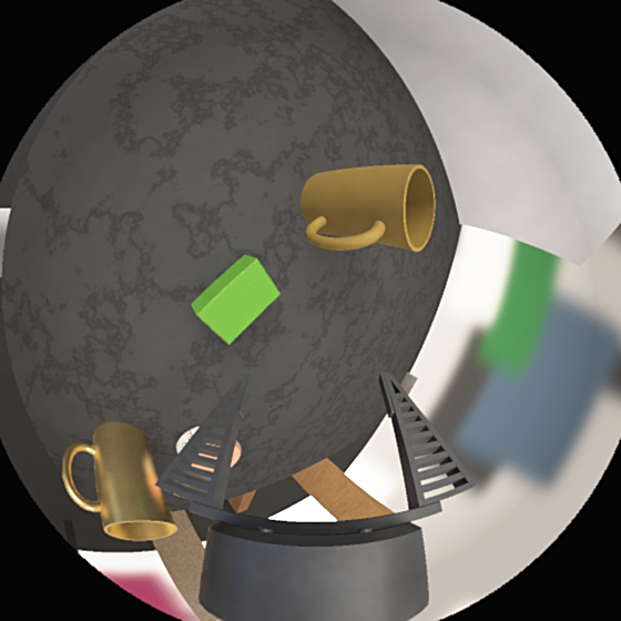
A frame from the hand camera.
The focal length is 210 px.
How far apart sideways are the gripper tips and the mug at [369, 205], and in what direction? right 0.040 m
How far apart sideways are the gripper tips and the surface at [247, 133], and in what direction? left 0.061 m
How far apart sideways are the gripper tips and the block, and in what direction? left 0.065 m
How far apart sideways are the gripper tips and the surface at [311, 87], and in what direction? left 0.006 m
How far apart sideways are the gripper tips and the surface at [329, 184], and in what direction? right 0.012 m
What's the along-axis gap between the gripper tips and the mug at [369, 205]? 0.073 m
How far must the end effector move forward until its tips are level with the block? 0.053 m
